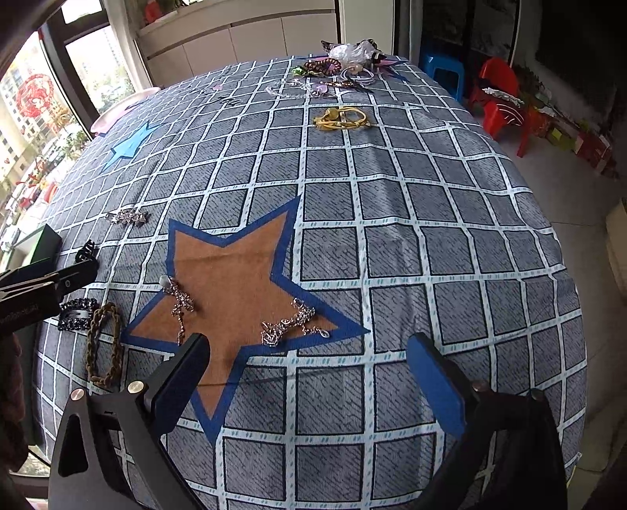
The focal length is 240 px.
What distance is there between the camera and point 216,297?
0.461ft

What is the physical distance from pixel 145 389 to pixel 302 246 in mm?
117

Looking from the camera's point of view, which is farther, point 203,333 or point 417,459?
point 203,333

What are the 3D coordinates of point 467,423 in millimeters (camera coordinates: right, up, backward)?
(51, -49, -52)

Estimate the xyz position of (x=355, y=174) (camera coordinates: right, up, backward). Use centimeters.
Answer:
(3.8, 7.3, -17.8)

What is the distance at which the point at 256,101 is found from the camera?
26.3cm

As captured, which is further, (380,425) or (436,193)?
(436,193)

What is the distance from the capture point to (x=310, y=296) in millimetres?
136

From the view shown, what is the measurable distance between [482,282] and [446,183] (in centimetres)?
9.2

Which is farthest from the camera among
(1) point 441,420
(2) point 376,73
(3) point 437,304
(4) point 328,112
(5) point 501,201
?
(2) point 376,73

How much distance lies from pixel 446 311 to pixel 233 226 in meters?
0.150

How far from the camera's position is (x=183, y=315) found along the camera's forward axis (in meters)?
0.137

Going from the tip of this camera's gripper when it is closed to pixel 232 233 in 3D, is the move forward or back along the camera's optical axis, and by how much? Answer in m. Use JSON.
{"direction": "forward", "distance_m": 0.032}

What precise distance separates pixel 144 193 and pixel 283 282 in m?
0.186

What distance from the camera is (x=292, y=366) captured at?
0.118 meters

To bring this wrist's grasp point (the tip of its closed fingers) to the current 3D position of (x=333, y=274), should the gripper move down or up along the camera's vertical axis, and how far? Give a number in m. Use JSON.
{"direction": "up", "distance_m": 0.033}

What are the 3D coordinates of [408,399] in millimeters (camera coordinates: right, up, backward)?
(53, -68, -103)

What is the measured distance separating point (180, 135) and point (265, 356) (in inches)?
11.27

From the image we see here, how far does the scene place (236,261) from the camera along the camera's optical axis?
15.0cm

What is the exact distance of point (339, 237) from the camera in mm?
151

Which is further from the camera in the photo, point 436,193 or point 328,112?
point 328,112

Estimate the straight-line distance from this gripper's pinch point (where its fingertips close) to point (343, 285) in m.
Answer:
0.034

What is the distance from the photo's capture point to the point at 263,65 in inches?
14.22

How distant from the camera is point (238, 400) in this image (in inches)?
4.40

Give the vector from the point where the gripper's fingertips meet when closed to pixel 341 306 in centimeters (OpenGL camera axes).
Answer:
(1.8, 1.5, -0.3)

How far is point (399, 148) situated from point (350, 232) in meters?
0.111

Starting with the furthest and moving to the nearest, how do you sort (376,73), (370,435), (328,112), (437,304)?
1. (376,73)
2. (328,112)
3. (437,304)
4. (370,435)
